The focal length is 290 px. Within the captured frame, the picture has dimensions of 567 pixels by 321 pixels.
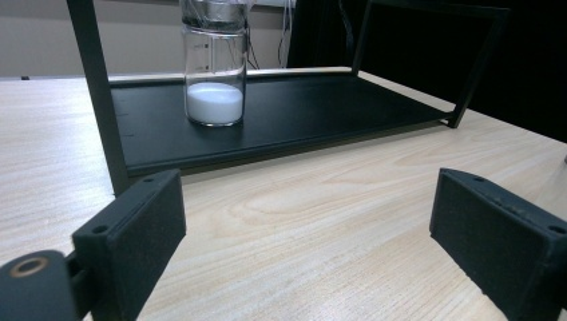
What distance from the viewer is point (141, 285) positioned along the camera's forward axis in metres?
0.07

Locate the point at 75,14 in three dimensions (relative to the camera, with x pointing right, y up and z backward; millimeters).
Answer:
(-97, 69, -135)

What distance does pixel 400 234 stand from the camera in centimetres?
19.2

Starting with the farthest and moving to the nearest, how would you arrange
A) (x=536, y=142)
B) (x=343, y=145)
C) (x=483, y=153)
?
(x=536, y=142) > (x=483, y=153) > (x=343, y=145)

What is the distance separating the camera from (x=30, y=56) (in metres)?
1.22

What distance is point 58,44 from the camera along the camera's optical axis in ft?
4.09

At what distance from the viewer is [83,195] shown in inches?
7.50

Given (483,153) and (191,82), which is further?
(483,153)

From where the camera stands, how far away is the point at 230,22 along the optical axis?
234 mm

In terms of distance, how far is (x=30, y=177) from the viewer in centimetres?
20.0

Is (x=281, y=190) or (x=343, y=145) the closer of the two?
(x=281, y=190)

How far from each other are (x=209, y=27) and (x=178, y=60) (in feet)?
4.85

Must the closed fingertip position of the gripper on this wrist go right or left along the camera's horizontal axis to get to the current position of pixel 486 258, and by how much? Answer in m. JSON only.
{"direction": "right", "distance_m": 0.037}

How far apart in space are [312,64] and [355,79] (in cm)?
107.4

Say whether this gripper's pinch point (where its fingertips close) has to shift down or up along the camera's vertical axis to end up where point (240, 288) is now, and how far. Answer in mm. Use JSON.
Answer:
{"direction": "down", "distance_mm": 56}

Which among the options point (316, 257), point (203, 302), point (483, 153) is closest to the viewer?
point (203, 302)

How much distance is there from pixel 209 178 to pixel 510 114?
0.89 metres

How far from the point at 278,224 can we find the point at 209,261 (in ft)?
0.17

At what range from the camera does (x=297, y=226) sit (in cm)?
18.8

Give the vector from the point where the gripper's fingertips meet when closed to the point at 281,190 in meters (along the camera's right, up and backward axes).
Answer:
(-0.011, -0.015, -0.106)

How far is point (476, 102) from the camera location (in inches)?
33.66

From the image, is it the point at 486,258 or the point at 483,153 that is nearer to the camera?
the point at 486,258

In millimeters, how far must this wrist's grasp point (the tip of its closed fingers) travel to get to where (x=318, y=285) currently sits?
70

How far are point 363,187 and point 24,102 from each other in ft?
1.17

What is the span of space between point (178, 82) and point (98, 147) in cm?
15.8

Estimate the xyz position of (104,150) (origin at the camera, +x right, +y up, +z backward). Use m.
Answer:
(-0.106, 0.006, -0.171)

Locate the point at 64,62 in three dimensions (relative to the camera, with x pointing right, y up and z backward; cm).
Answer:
(-98.1, 44.3, -129.3)
